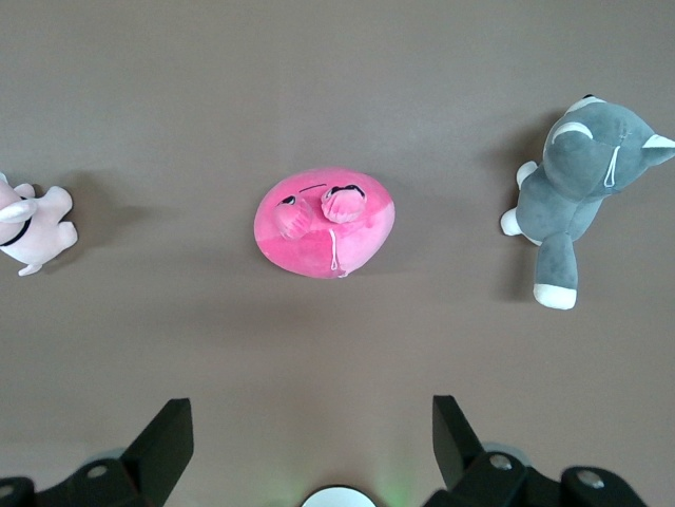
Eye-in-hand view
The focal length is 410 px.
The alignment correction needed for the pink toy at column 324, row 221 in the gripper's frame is 0.4 centimeters left and 6.2 centimeters up.
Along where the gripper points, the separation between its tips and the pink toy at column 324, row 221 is 32.5 centimeters.
